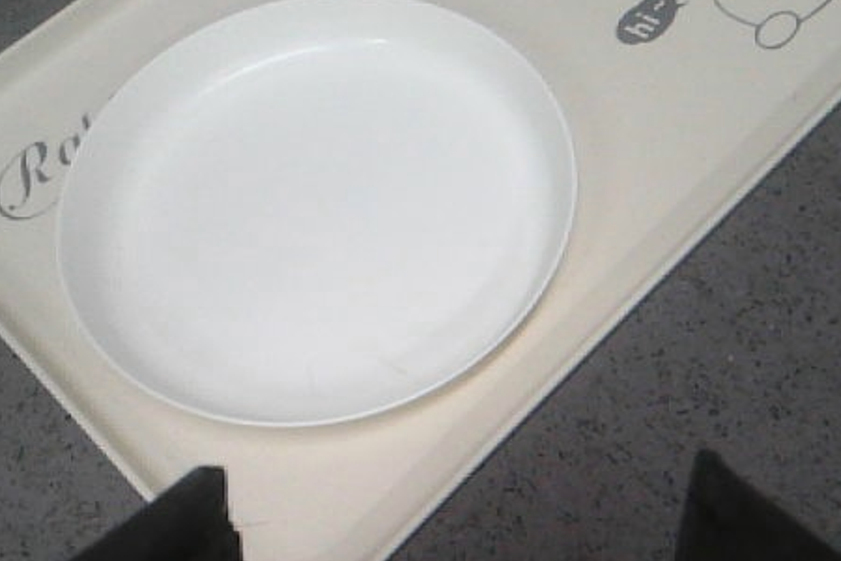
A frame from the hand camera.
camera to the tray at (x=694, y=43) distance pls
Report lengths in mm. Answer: About 367 millimetres
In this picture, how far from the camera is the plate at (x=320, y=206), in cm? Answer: About 34.5 centimetres
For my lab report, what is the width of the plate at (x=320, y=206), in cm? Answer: About 18.7 centimetres
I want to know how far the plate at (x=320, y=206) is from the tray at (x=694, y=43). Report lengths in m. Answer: About 0.162 metres
